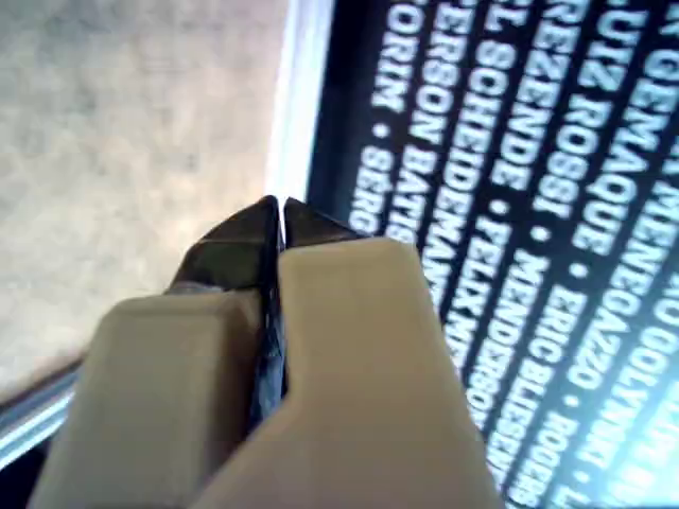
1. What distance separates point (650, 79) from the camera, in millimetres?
roughly 413 mm
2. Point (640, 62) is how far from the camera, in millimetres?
roughly 412 mm
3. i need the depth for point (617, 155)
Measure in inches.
roughly 17.5 in
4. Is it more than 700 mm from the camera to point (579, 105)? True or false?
false
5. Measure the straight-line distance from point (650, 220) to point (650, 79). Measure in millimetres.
roughly 114 mm
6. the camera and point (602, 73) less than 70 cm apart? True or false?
true
